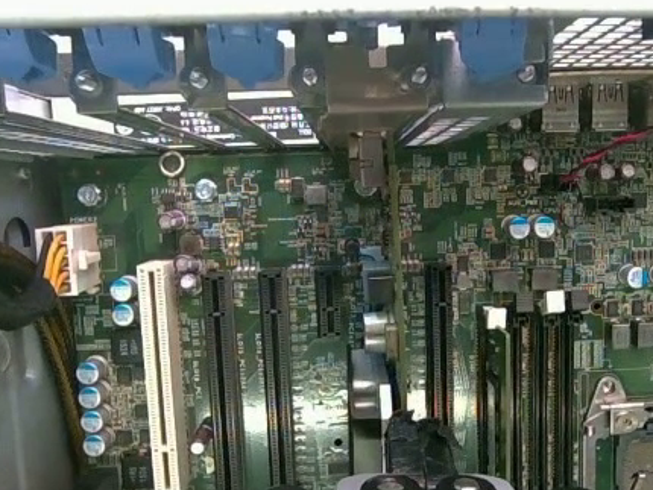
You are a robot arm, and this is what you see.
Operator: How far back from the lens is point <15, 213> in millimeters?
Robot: 209
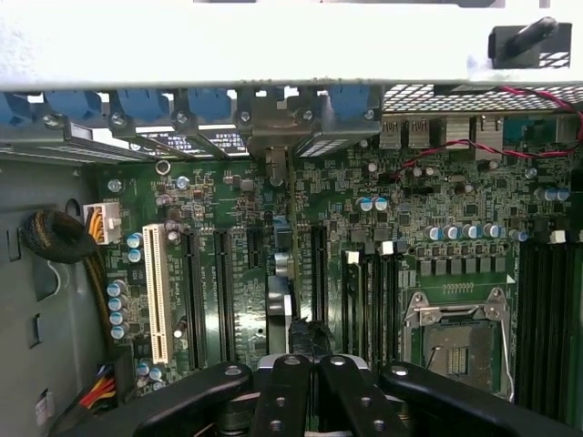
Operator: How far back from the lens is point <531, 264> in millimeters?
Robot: 243
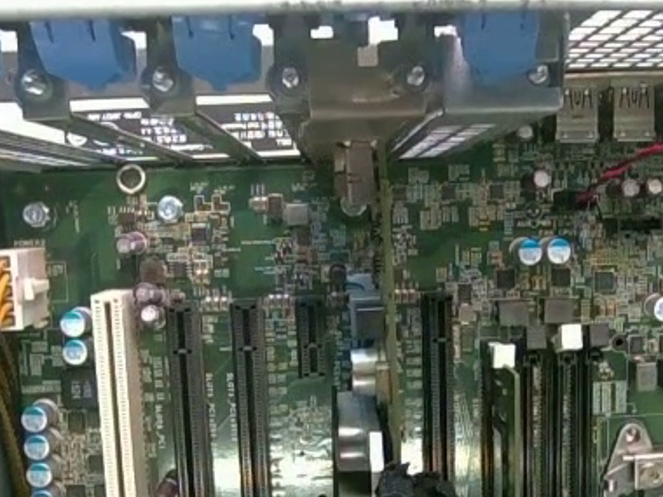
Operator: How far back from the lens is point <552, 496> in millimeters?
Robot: 226
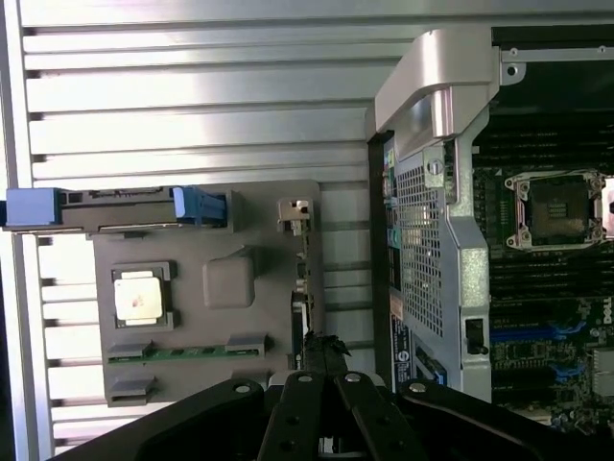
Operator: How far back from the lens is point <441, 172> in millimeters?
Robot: 218
